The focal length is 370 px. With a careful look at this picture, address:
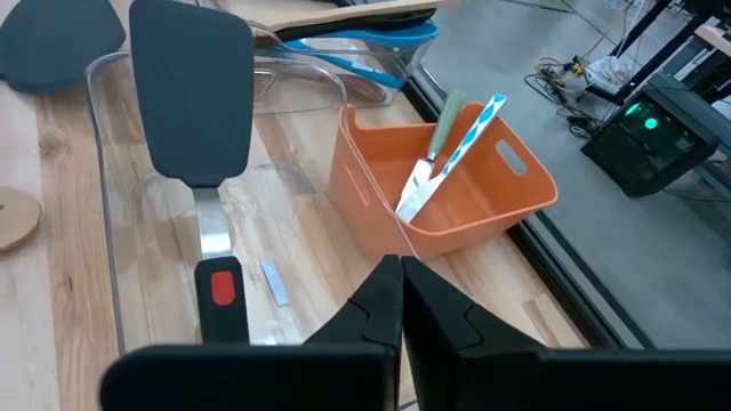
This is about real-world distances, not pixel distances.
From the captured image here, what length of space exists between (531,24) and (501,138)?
13.597 ft

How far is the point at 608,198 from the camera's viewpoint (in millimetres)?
2318

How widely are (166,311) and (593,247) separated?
2.175m

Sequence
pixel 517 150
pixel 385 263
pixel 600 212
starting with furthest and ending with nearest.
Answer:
pixel 600 212 → pixel 517 150 → pixel 385 263

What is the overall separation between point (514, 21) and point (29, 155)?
168.71 inches

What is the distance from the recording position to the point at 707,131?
6.822ft

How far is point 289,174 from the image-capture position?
36.3 cm

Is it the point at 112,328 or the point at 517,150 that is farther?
the point at 517,150

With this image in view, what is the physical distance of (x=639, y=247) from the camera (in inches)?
83.12

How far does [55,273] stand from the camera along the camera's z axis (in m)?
0.241

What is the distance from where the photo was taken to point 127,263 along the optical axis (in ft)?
0.856

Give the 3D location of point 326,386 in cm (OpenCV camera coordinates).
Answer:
(-0.4, 1.7, 3.5)

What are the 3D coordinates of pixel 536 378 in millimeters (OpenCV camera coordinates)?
(17, 17, 36)

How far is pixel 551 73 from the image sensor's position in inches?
122.23

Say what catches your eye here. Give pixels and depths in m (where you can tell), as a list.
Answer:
- orange bin (377, 217): 0.288 m
- black turner (189, 91): 0.242 m
- clear tub (111, 217)

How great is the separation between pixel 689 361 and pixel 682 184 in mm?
3636

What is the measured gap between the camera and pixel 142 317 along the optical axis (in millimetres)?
243

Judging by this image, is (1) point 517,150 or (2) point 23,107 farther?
(1) point 517,150
